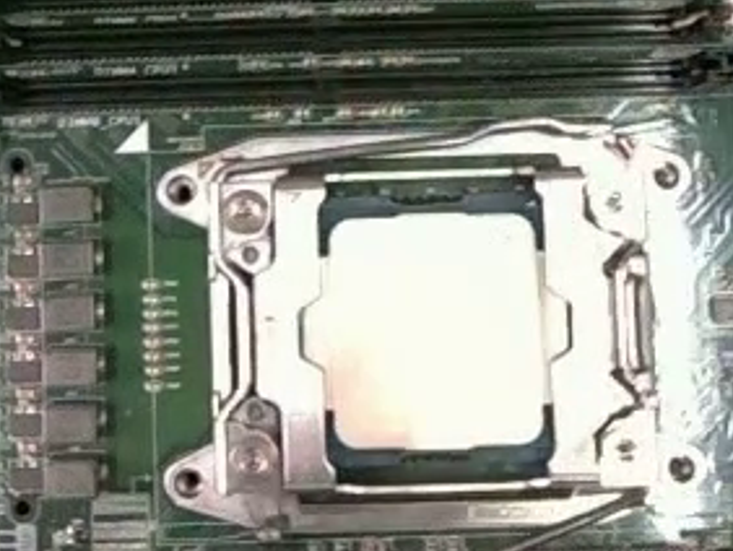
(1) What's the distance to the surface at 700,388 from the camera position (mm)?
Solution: 207
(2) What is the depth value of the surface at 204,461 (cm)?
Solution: 19.6
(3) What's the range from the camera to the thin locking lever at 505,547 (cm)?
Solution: 20.1
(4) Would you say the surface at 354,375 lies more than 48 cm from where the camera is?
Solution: no
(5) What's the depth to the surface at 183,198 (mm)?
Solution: 199
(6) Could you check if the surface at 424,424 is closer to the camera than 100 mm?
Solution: no
